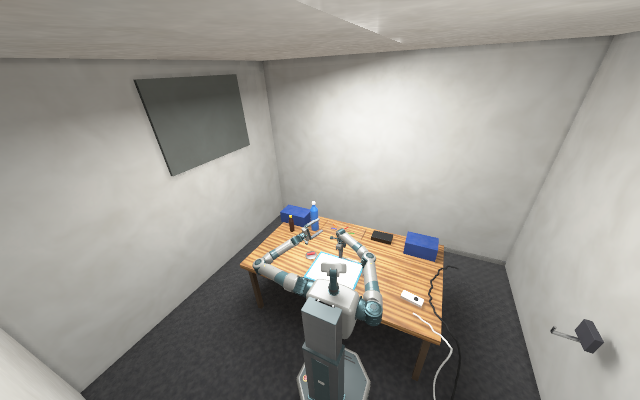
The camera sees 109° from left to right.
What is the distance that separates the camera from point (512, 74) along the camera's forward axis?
88.24 inches

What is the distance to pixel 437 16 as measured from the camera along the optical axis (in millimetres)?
793

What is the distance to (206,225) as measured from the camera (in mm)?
2948

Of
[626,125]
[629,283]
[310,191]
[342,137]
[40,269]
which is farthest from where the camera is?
[310,191]

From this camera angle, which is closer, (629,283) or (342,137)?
(629,283)

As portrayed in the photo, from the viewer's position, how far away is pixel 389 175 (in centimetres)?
325.9

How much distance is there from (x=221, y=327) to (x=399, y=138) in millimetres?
3064

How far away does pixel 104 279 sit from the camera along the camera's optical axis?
2.058 m

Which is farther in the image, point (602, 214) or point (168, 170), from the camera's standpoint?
point (168, 170)

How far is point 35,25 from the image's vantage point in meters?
0.647

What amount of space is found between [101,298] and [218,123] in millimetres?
2077

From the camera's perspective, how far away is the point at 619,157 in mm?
1582

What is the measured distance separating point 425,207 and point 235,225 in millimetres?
2753

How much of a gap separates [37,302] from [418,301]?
2885mm

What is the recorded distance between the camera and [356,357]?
1969 millimetres

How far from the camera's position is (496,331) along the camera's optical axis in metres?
2.363

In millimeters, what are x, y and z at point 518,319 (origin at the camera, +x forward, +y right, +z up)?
(2462, 2117, -1274)

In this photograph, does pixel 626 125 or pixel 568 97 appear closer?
pixel 626 125

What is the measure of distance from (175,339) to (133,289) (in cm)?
68.2

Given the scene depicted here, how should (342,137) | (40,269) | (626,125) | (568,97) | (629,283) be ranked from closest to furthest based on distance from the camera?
1. (629,283)
2. (626,125)
3. (40,269)
4. (568,97)
5. (342,137)

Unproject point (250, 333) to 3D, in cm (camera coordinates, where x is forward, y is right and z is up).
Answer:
(245.3, -73.8, -141.8)

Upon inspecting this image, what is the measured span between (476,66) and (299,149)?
2421mm

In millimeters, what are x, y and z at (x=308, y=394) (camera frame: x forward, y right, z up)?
(1758, -88, -1481)
